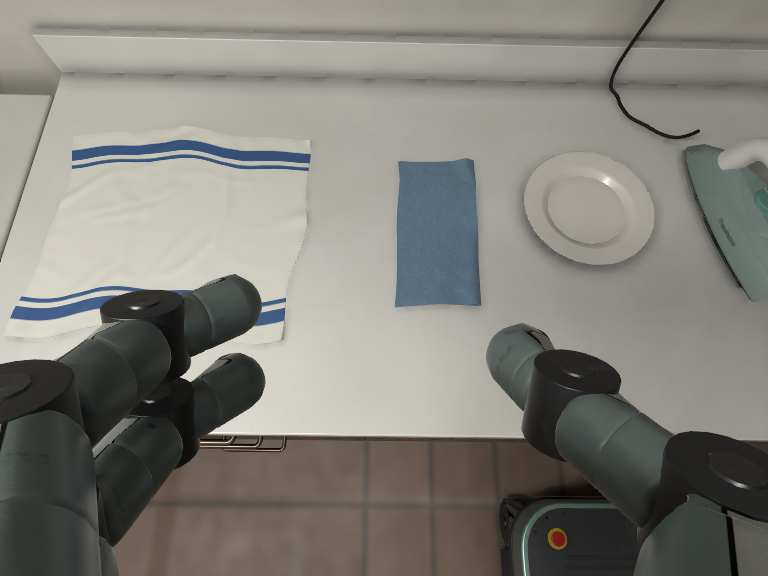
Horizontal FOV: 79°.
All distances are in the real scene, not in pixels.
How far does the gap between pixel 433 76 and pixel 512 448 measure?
3.715 ft

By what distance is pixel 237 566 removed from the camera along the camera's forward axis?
53.08 inches

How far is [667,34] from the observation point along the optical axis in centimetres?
79.0

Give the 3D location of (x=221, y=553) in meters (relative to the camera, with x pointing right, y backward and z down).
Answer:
(-0.473, -1.359, 0.773)

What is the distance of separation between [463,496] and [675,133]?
112.1 centimetres

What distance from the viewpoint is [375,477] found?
143.8 centimetres

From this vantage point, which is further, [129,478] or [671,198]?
[671,198]

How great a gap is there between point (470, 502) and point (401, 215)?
3.410 feet

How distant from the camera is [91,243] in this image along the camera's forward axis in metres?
0.73

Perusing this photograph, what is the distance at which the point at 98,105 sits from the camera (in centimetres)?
83.1

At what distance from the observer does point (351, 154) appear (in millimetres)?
803

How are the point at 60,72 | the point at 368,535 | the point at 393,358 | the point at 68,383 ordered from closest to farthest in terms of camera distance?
1. the point at 68,383
2. the point at 393,358
3. the point at 60,72
4. the point at 368,535

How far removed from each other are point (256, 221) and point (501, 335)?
0.68 meters

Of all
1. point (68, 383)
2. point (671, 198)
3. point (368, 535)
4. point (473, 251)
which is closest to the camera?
point (68, 383)

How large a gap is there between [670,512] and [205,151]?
849mm

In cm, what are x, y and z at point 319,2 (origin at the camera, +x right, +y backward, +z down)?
(-10.2, -74.2, -45.3)

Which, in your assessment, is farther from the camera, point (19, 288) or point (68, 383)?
point (19, 288)

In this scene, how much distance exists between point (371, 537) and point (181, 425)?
1457mm

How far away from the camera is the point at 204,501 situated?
1.41 m

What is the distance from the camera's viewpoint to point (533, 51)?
2.632 ft

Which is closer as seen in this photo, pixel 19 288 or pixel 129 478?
pixel 129 478

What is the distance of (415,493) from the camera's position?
56.06 inches

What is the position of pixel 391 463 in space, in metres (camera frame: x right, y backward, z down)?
(0.023, -1.453, 0.546)
